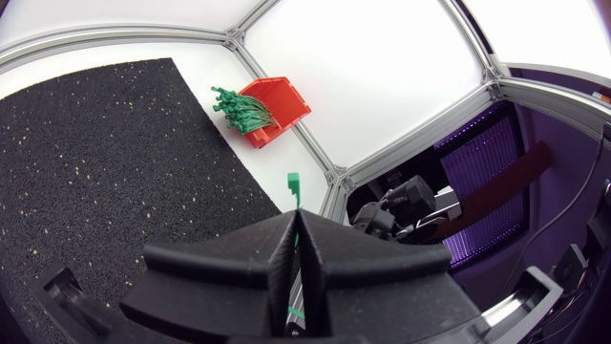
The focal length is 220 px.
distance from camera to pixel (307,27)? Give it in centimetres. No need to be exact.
67 centimetres.

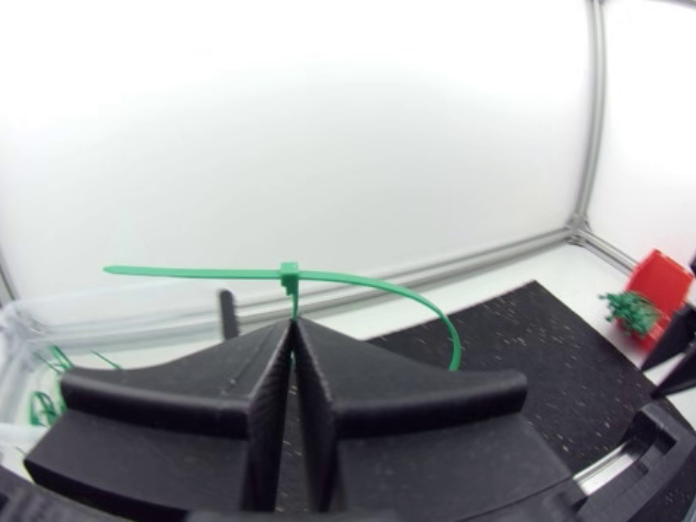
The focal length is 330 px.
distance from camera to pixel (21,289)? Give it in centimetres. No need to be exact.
34 centimetres.

